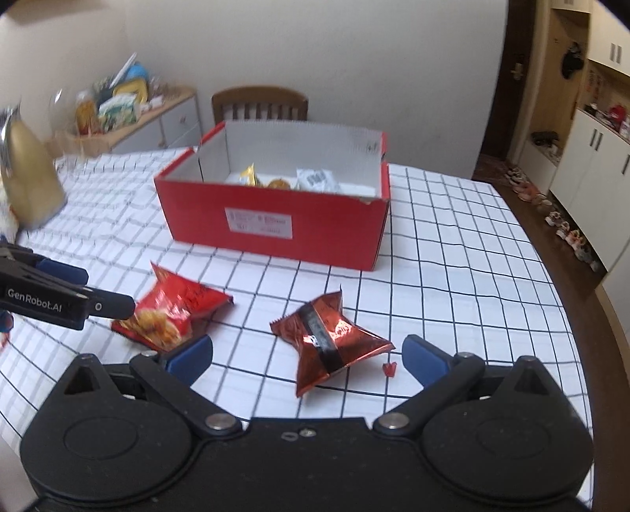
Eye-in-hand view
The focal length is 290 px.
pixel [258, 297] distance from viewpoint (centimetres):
32.6
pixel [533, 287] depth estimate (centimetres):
33.5
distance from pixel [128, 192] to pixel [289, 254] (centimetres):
39.1
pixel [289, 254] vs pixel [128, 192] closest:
pixel [289, 254]
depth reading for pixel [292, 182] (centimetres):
49.5
